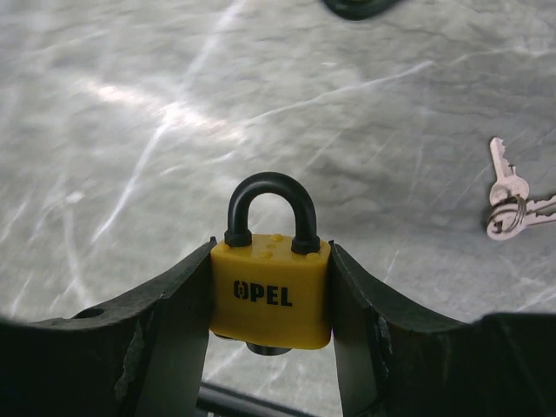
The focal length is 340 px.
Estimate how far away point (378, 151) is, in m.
0.174
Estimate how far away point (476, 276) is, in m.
0.197
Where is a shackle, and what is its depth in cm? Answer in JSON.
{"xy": [274, 182], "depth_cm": 11.9}
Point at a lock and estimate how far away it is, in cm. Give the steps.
Pixel: (271, 294)
Edge pixels: (271, 172), (271, 354)
Size in pixels = 354 - 172 = 182 px
Physical size ≈ 6.7 cm
Distance from the camera = focal length · physical size / size in pixels = 340 · 6.7 / 182 = 12.5 cm
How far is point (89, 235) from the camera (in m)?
0.225
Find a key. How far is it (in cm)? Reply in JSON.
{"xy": [508, 186], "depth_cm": 17.1}
